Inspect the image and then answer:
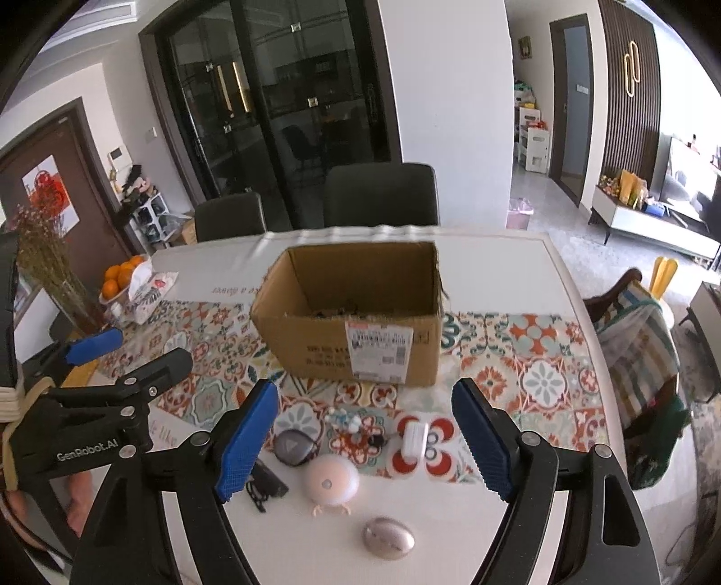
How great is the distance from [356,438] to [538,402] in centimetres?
26.9

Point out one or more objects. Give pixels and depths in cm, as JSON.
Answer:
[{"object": "open cardboard box", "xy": [356, 324], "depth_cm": 29.7}, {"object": "grey pebble", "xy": [295, 447], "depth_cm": 32.6}]

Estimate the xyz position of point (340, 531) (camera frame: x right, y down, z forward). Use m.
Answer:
(-0.030, 0.274, 0.262)

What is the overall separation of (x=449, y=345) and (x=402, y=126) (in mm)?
1230

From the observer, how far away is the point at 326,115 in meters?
1.28

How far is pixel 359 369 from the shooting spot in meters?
0.37

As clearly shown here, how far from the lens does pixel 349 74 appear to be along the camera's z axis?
107.2 cm

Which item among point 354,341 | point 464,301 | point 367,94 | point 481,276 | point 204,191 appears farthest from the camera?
point 204,191

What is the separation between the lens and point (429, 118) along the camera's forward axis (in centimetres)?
110.9

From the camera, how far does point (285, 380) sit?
43.3 cm

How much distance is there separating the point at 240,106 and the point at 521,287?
1844mm

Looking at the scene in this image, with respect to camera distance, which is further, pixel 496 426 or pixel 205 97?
pixel 205 97

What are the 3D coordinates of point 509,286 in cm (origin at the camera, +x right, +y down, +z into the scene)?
(29.0, -4.7, 50.1)

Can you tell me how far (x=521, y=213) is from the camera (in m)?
1.62

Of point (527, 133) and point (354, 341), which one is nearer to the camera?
point (354, 341)

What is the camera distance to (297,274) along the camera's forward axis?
457 millimetres

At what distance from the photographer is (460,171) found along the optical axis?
1290 millimetres

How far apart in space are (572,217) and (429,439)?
106.17 inches
